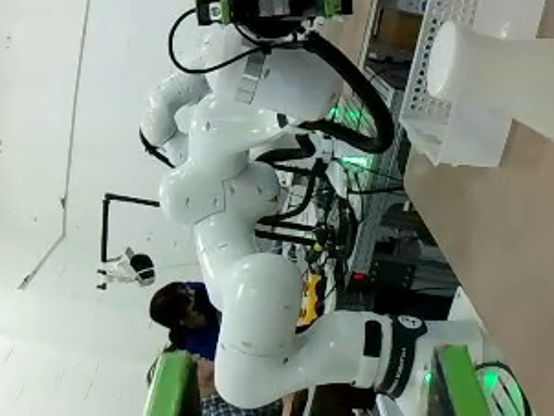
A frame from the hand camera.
Guess how far the point at (265, 350) is from the lens. Answer in metres. Round it. 0.9
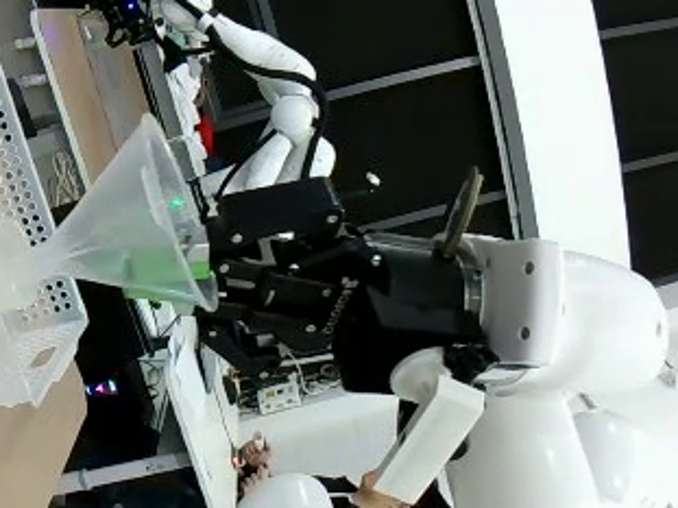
Guess how far the point at (404, 299) is from the lens. Answer in metres. Round it. 0.4
